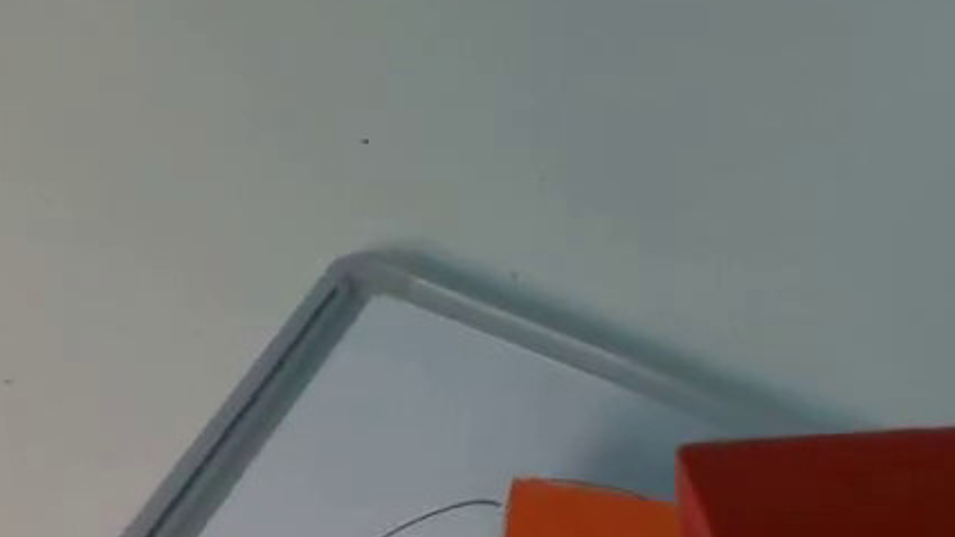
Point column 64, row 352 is 0.000 m above the table.
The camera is 0.311 m above the table.
